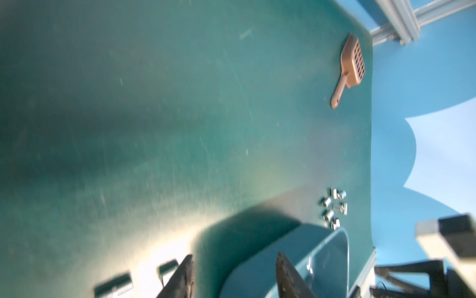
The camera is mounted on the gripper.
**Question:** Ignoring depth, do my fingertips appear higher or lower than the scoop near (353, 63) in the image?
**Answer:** lower

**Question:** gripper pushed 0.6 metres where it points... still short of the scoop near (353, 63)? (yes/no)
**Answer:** no

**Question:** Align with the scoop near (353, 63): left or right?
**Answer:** right

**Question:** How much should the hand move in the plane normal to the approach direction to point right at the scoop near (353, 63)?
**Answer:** right: 0.262 metres / up: 0.093 metres

